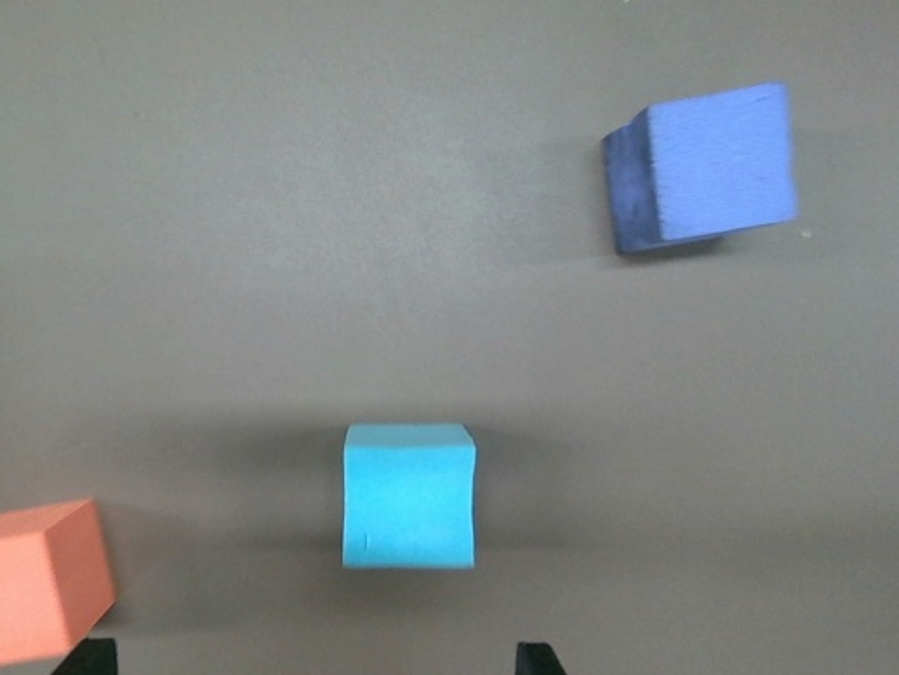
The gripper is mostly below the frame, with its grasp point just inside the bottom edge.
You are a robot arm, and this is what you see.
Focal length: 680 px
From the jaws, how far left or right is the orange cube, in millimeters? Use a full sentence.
The horizontal offset in the image from the tool tip to the orange cube is 153 millimeters left.
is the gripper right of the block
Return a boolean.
false
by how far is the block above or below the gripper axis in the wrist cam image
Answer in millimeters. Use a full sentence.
To line the gripper up with the block in its own frame, it must move 8 millimeters up.
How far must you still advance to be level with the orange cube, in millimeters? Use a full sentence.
The remaining forward travel before the fingers are even with the orange cube is 152 millimeters.
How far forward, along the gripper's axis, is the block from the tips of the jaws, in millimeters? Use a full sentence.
Depth-wise, along the approach, the block lies in front of the fingers by 147 millimeters.
